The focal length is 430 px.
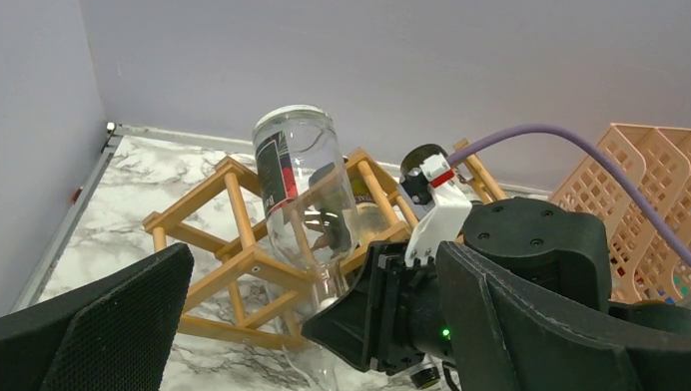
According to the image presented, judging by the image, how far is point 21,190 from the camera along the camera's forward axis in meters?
0.54

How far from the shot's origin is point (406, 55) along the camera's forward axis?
704mm

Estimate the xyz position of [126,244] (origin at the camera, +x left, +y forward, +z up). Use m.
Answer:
(0.317, 0.614, -0.072)

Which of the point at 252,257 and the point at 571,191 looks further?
the point at 571,191

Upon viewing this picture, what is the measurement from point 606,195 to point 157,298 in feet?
2.14

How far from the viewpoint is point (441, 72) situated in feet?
2.39

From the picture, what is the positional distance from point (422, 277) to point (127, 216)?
0.51 metres

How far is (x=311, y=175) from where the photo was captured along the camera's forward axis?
409 mm

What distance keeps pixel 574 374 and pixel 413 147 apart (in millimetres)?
789

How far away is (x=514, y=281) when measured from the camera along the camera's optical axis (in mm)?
105

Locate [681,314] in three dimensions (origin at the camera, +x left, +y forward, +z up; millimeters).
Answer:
(-188, 245, -67)

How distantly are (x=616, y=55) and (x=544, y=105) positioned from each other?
129mm

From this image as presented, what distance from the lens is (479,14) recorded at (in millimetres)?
657

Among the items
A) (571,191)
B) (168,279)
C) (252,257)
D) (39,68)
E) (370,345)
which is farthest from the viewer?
(571,191)

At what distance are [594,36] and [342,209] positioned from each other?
1.811ft

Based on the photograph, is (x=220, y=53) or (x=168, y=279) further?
(x=220, y=53)

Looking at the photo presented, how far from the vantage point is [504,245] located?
226 millimetres

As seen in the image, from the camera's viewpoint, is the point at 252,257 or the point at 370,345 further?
the point at 252,257

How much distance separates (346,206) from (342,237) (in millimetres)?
32

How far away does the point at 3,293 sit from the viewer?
0.53 meters

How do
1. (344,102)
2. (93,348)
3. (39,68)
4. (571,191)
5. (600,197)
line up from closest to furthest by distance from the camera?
1. (93,348)
2. (39,68)
3. (600,197)
4. (571,191)
5. (344,102)

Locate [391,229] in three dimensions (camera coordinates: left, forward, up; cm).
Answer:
(-4.6, 43.4, -3.5)

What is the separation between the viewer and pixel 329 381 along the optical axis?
54.9cm
